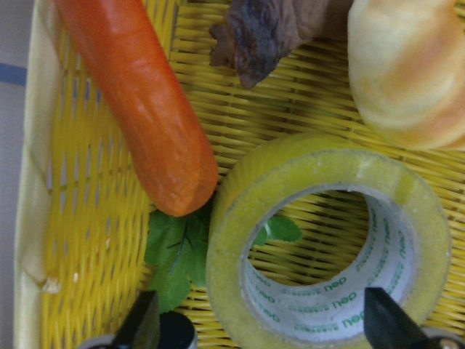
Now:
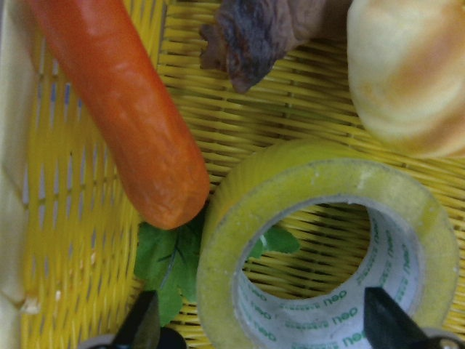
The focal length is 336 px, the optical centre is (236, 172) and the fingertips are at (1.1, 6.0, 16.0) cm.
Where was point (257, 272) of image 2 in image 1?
[261, 260]
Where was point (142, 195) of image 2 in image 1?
[156, 183]
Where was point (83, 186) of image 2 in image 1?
[100, 175]
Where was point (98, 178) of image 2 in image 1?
[113, 168]
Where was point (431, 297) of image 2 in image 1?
[425, 279]
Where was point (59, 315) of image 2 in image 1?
[76, 297]
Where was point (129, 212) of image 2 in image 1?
[141, 201]
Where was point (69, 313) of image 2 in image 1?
[85, 295]
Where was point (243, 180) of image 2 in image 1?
[249, 170]
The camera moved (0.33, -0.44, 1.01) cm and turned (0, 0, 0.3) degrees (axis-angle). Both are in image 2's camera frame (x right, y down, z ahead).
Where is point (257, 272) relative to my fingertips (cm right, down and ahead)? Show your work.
Match in image 1: (261, 260)
Lens distortion: small
Corrected for the turn = (261, 260) rotated by (0, 0, -0.3) degrees = (261, 260)
Shift in y = 260 - 272 = -12 px
Pixels from centre = 260 - 172 = 88 px
Depth = (focal length · move down - pixels from centre · move ahead) / shift = (336 · (-0.44) - 88 · 1.01) / (-12) = (-147.84 - 88.88) / (-12) = -236.72 / (-12) = 19.7 cm
Right of the camera = (x - centre x) · depth / focal length = (257 - 236) · 19.7 / 336 = 1.2 cm
Down from the camera = (y - centre y) · depth / focal length = (272 - 172) · 19.7 / 336 = 5.9 cm
Offset = (right, down, depth) - fingertips = (1.2, 5.9, 19.7) - (1.1, 6.0, 16.0) = (0.1, -0.1, 3.7) cm
Would closing now pinch that exact spot? no
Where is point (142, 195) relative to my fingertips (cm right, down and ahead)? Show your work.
Match in image 1: (156, 183)
Lens distortion: small
Corrected for the turn = (156, 183) rotated by (0, 0, -0.3) degrees = (156, 183)
Shift in x = 156 - 142 = 14 px
Pixels from centre = 156 - 236 = -80 px
Depth = (focal length · move right - pixels from centre · move ahead) / shift = (336 · 0.33 - (-80) · 1.01) / 14 = (110.88 - (-80.8)) / 14 = 191.68 / 14 = 13.7 cm
Right of the camera = (x - centre x) · depth / focal length = (142 - 236) · 13.7 / 336 = -3.8 cm
Down from the camera = (y - centre y) · depth / focal length = (195 - 172) · 13.7 / 336 = 0.9 cm
Offset = (right, down, depth) - fingertips = (-3.8, 0.9, 13.7) - (1.1, 6.0, 16.0) = (-4.9, -5.1, -2.3) cm
Would closing now pinch that exact spot? no
